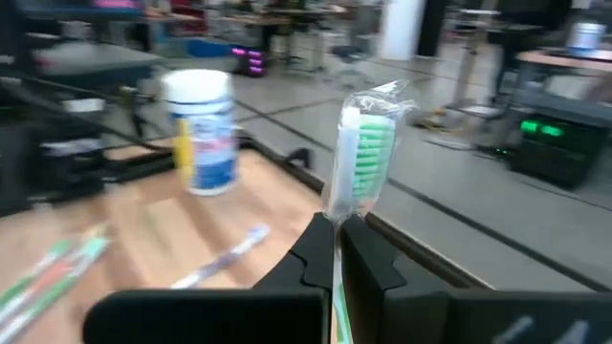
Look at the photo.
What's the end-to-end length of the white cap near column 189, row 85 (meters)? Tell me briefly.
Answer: 0.108 m or so.
